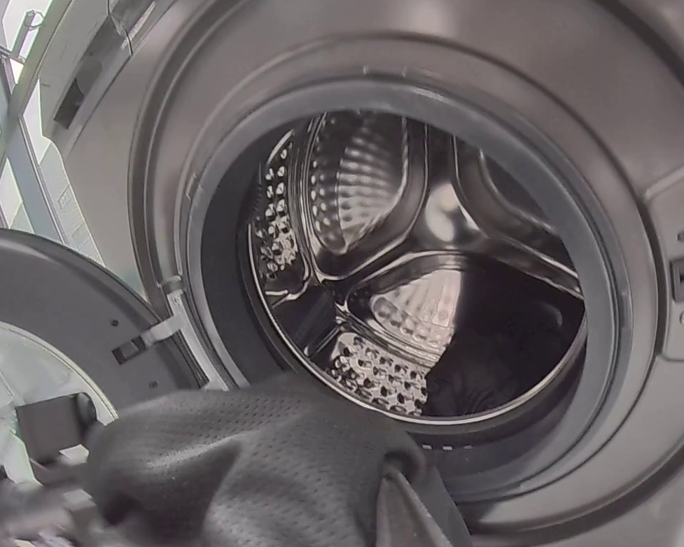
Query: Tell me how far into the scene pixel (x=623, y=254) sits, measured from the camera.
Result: About 14.1 cm.
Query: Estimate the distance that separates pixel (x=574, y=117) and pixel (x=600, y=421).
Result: About 16.5 cm.
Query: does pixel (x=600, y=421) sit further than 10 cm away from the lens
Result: Yep.
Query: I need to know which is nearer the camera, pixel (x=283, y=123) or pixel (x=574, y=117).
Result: Pixel (x=574, y=117).
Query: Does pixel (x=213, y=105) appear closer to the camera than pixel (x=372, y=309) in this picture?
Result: Yep.
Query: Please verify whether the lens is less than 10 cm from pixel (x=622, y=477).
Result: Nope.
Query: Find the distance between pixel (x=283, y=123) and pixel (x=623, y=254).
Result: About 18.8 cm.
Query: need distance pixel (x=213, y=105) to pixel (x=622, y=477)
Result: About 36.2 cm.
